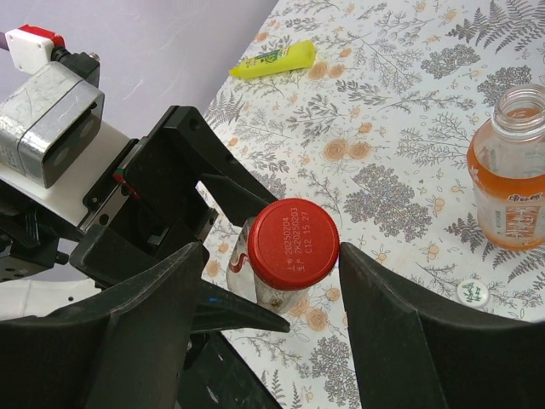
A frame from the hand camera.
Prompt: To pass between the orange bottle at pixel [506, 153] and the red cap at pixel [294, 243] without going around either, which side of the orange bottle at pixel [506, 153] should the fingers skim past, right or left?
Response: Left.

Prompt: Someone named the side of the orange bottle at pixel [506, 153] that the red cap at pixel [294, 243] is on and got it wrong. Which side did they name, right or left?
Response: Right.

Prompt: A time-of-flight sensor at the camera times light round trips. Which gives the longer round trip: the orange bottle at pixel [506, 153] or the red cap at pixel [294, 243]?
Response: The orange bottle.

